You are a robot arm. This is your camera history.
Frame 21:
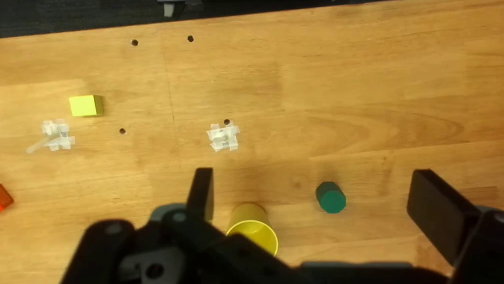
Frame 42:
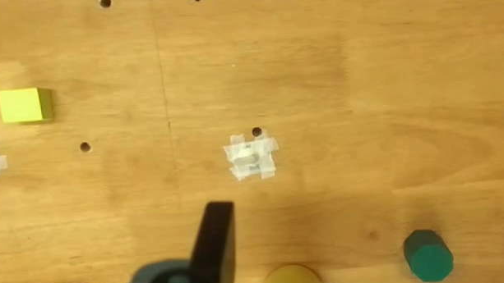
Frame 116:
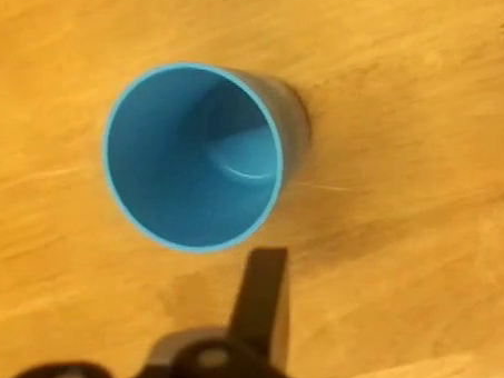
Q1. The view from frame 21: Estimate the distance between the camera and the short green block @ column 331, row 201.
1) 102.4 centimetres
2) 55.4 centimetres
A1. 2)

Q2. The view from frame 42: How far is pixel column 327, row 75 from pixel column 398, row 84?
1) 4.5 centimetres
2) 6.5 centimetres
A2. 2)

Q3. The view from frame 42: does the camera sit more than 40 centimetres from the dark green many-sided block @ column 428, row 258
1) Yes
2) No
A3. 1)

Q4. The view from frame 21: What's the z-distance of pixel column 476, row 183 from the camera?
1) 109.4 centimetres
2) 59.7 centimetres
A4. 2)

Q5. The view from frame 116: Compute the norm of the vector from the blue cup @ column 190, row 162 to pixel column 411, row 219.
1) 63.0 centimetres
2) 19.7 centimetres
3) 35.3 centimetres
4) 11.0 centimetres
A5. 4)

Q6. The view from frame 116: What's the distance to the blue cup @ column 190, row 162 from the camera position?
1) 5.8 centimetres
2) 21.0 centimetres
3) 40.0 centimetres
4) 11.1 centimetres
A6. 3)

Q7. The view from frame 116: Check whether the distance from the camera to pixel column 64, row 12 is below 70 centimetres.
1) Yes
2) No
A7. 1)

